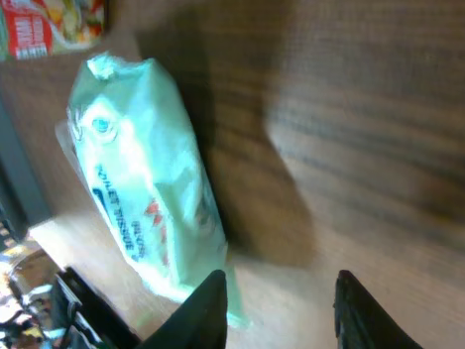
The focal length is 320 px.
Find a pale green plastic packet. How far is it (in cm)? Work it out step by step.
Pixel: (142, 167)
Edges: (101, 212), (206, 179)
Size in the image = sqrt((206 - 101)^2 + (212 - 179)^2) = 110 px
True size: about 4.6 cm
Depth = focal length * true size / size in the image = 320 * 4.6 / 110 = 13.4 cm
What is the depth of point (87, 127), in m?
0.125
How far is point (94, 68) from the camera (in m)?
0.127
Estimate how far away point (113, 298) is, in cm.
39.5
